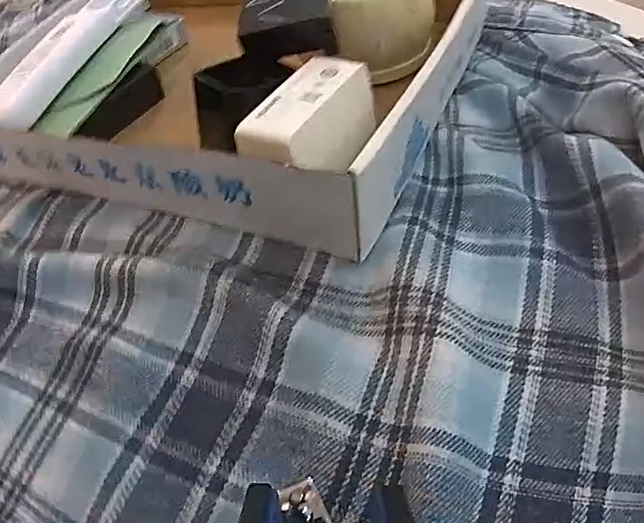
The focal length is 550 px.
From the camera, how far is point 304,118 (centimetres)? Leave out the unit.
16.0
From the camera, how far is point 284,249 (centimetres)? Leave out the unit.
18.9
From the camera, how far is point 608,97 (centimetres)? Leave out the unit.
19.6
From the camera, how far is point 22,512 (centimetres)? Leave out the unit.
13.4
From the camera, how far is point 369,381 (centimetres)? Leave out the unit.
15.1
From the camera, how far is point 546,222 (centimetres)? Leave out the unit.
18.2
